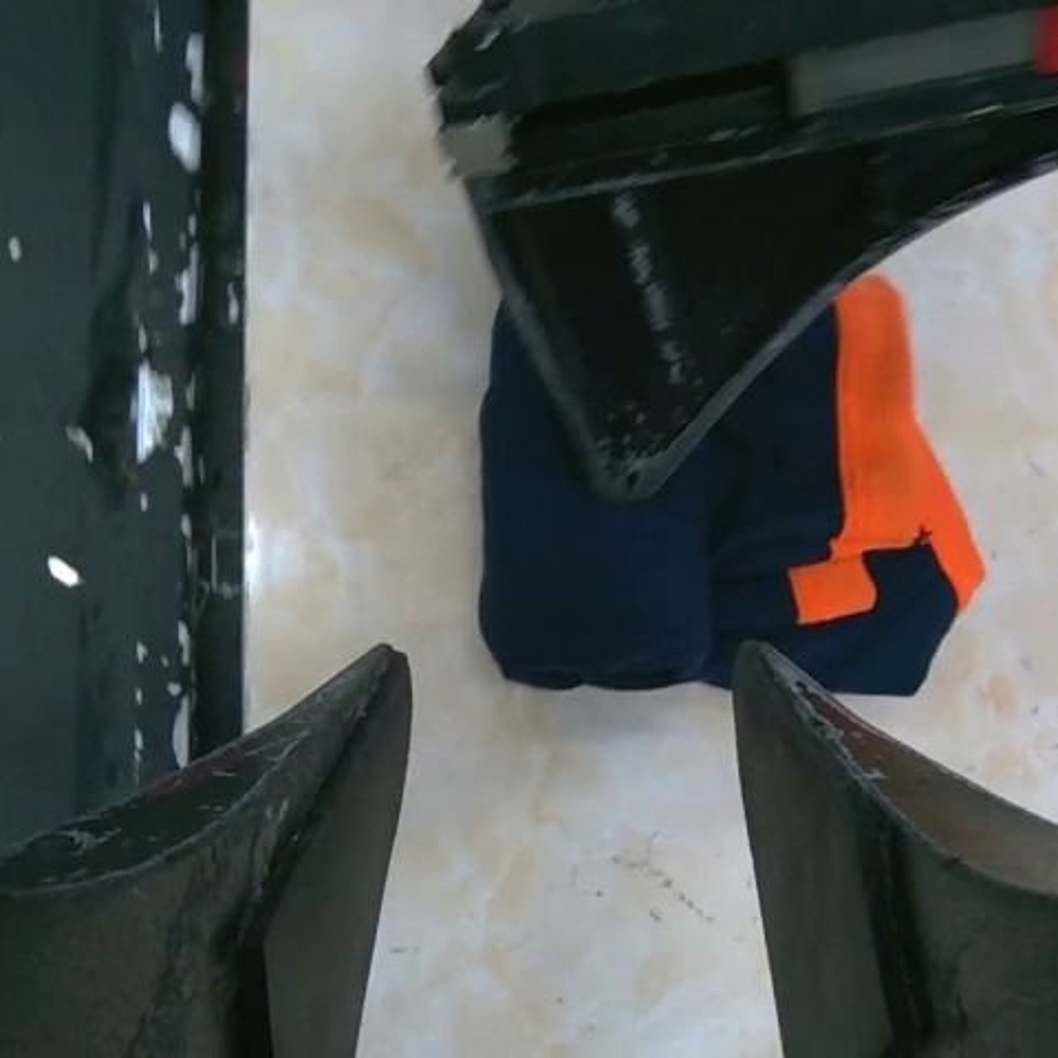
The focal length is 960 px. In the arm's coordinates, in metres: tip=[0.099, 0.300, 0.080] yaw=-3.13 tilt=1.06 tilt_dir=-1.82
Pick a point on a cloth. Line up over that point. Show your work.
Cloth: at (794, 549)
Where the gripper would land: (439, 666)
Gap right in the image ~ 0.075 m
Gap up in the image ~ 0.027 m
Image right, in the arm's axes = (cos(yaw), sin(yaw)) = (cos(-3.13), sin(-3.13)) = (-1.000, -0.012)
Image up, in the arm's axes = (-sin(yaw), cos(yaw)) = (0.012, -1.000)
Move = gap right * image right + gap up * image up = 0.075 * (-1.000, -0.012) + 0.027 * (0.012, -1.000) = (-0.075, -0.028) m
New position = tip + move = (0.099, 0.300) + (-0.075, -0.028) = (0.024, 0.272) m
Length of the move = sqrt((-0.075)**2 + (-0.028)**2) = 0.080 m
Lined up to begin with (within 0.02 m)? 0.080 >= 0.02, so no
